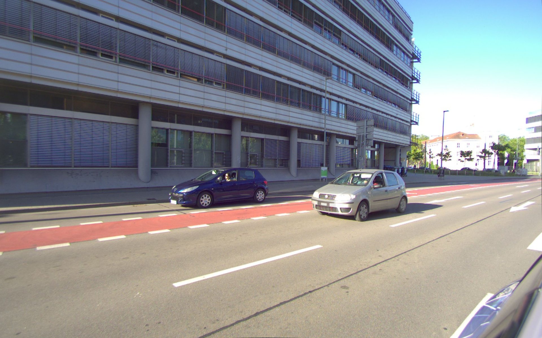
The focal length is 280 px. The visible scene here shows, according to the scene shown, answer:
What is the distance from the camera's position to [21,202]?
32.0ft

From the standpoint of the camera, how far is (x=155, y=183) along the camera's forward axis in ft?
47.5

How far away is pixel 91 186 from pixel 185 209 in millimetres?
5790

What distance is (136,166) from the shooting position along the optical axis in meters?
14.7

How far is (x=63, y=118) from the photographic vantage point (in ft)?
40.5

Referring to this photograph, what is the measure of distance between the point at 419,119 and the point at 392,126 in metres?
11.9

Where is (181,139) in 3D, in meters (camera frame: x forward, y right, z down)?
(16.71, -5.14, -1.51)

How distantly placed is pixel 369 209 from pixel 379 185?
82 cm

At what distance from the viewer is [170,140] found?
635 inches

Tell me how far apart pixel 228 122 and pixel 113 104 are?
701 centimetres

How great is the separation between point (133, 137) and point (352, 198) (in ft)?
37.9

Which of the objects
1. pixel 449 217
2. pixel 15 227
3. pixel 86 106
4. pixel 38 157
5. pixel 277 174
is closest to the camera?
pixel 15 227

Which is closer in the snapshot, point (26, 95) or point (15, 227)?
point (15, 227)

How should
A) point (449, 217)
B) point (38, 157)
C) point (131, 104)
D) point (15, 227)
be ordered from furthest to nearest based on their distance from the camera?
point (131, 104)
point (38, 157)
point (449, 217)
point (15, 227)

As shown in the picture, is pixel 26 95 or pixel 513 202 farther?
pixel 513 202

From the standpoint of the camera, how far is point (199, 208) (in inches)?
402

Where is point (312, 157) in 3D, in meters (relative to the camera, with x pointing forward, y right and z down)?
(25.39, 4.05, -0.69)

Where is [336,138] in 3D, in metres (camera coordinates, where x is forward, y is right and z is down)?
(26.95, 6.63, -2.51)

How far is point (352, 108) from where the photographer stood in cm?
2826

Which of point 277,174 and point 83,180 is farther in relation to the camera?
point 277,174

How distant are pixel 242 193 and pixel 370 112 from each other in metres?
24.5

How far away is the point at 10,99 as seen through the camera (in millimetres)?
11308

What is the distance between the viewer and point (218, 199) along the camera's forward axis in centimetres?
1072
